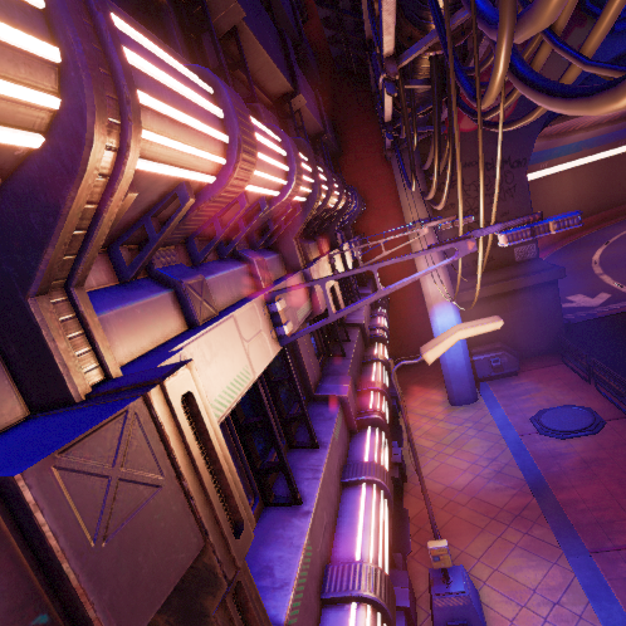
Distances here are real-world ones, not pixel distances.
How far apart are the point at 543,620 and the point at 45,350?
9755mm

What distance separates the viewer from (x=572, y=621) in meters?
7.07

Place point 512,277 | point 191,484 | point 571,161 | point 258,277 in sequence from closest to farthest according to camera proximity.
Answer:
point 191,484 < point 258,277 < point 512,277 < point 571,161

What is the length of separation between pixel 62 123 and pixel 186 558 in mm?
1768

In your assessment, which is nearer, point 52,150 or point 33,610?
point 33,610

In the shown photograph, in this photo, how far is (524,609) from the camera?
24.8ft

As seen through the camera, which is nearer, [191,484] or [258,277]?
[191,484]

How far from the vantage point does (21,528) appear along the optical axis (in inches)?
49.6

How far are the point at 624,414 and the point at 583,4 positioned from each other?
1515 centimetres

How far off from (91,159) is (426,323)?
21345 mm

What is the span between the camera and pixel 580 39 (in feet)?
53.0

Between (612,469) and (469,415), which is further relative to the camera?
(469,415)

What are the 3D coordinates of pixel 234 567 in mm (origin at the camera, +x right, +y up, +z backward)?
(-380, -1244, -1903)

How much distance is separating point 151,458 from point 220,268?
2999 mm

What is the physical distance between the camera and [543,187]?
46.2 meters

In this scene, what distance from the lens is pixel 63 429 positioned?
1.51 metres

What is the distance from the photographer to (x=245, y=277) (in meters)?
4.89

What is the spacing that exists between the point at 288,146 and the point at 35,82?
352 centimetres

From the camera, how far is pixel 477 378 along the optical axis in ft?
57.7

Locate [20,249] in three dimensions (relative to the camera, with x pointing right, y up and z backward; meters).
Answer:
(-1.18, 0.25, -1.70)

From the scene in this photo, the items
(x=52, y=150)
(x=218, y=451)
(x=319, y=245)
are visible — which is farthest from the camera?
(x=319, y=245)

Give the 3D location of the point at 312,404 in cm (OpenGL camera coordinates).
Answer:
(0, -158, -680)

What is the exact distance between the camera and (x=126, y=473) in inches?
59.1
